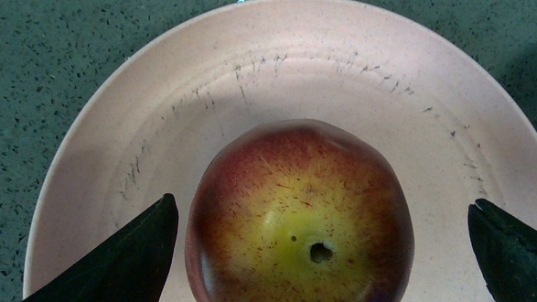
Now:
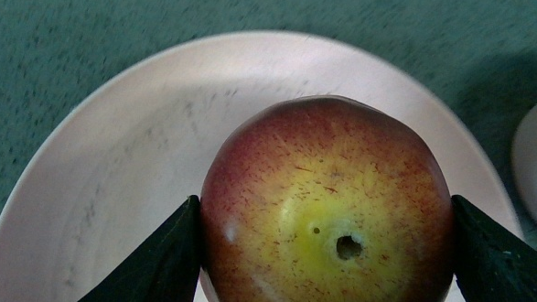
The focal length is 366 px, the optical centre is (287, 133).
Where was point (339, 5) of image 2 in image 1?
out of view
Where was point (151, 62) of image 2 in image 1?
[205, 19]
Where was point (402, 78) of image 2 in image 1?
[458, 53]
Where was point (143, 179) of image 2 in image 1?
[189, 139]
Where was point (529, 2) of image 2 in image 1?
out of view
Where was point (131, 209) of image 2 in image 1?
[176, 168]
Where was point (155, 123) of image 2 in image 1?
[203, 83]
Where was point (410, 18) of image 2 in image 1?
[456, 0]
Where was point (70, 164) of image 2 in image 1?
[119, 116]
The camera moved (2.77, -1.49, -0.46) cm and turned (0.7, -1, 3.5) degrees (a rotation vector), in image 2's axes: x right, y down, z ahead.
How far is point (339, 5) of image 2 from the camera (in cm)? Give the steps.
In image 1: out of view, so can't triangulate
Depth: about 23.6 cm
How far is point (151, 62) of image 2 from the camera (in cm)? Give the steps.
In image 1: (205, 19)
Lens distortion: small
With the camera's turn undone = (205, 19) rotated by (-0.7, 1, -3.5) degrees = (205, 29)
Parallax in x = 205 - 151 = 54 px
Pixels from centre = 205 - 287 = -82 px
Depth = (focal length * move right - pixels from centre * move ahead) / parallax = (366 * 2.77 - (-82) * (-0.46)) / 54 = (1013.82 - 37.72) / 54 = 976.1 / 54 = 18.1 cm
